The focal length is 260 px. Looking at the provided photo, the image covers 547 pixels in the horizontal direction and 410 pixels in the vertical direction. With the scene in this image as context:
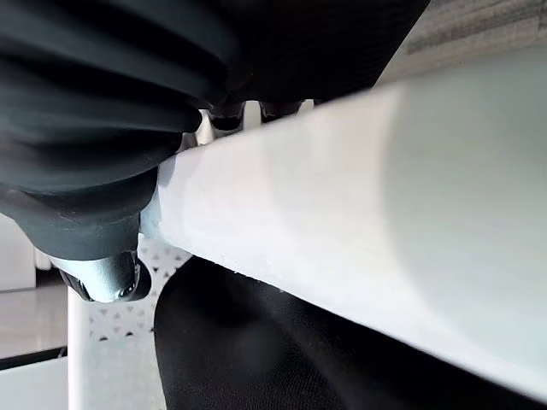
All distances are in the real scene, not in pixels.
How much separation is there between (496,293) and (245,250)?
4.6cm

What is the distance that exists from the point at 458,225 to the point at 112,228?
0.277 feet

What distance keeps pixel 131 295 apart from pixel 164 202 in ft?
0.276

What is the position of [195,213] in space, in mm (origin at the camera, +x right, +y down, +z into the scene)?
(-20, 0, 71)

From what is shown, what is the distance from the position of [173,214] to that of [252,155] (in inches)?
1.63

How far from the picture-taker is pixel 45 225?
0.269 ft

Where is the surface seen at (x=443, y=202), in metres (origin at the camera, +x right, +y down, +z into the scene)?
(0.025, -0.002, 0.036)

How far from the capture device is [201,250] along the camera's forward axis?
0.259 feet

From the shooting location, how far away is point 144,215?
9.2cm

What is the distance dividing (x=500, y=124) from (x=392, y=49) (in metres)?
0.045

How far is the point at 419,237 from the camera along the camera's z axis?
1.50 inches

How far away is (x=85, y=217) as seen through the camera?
0.067 m

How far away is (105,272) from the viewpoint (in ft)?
0.374

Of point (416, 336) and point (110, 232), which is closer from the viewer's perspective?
point (416, 336)

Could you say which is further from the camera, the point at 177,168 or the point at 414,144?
the point at 177,168

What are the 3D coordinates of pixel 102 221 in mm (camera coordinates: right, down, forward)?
(-46, 2, 71)

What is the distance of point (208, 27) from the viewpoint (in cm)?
4.2

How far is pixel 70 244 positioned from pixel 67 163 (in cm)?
4.8

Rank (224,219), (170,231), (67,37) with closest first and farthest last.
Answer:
(67,37) → (224,219) → (170,231)

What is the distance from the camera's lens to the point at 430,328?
37 millimetres

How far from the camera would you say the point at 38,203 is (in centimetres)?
6.7

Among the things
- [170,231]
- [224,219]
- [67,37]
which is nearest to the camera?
[67,37]
